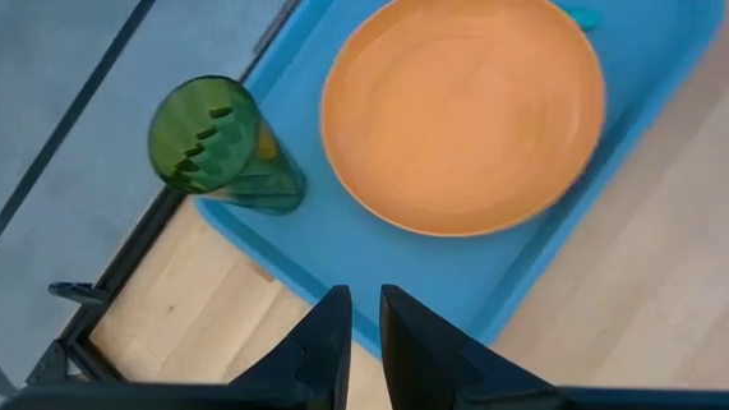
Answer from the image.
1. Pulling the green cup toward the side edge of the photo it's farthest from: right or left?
right
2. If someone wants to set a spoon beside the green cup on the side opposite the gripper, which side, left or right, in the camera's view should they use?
left
